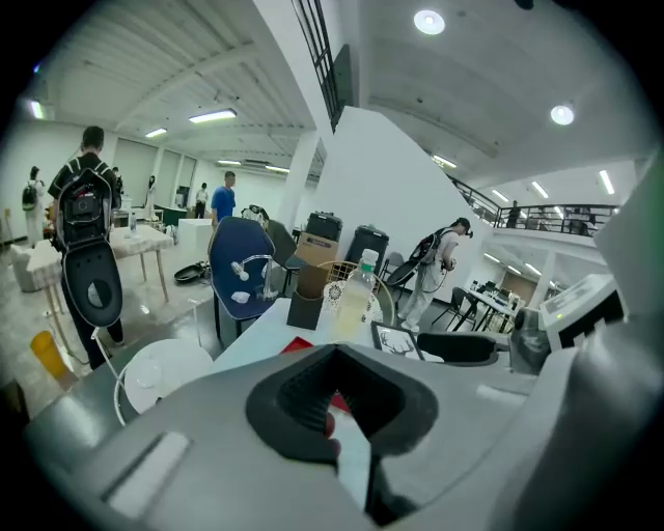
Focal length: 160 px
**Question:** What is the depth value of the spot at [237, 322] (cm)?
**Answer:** 65.9 cm

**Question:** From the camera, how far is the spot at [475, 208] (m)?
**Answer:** 3.892 m

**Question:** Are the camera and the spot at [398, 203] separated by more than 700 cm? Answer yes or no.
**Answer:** No

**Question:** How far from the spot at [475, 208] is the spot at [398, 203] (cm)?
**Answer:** 358.1 cm

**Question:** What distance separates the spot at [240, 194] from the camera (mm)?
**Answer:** 4439 mm

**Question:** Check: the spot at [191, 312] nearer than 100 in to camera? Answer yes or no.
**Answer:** Yes

